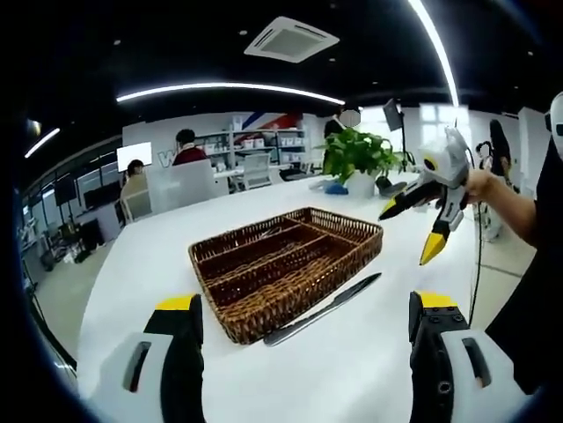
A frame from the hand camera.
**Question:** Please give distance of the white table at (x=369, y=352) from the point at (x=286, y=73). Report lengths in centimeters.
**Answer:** 420.7cm

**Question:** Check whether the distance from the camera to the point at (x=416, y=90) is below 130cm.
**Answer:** no

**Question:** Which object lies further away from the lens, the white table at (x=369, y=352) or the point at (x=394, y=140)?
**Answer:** the point at (x=394, y=140)

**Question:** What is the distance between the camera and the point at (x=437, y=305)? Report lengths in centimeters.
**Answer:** 7.4cm

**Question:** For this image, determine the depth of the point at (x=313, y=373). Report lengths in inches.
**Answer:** 5.9in

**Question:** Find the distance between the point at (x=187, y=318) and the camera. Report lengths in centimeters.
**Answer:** 6.9cm

